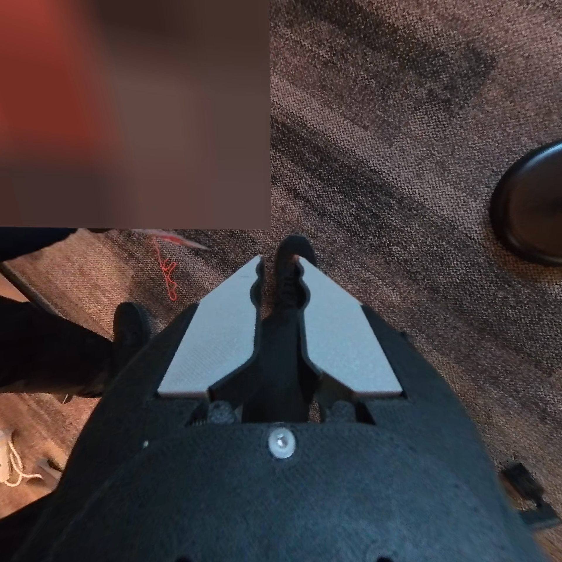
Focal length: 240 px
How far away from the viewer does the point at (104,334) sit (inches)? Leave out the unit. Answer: 32.4
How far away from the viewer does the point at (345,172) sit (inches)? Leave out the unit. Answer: 22.6
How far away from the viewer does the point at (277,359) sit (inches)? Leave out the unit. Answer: 13.2
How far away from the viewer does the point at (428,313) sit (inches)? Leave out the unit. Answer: 22.2
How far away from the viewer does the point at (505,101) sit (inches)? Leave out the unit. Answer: 19.0
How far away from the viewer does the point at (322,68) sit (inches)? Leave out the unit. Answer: 22.0
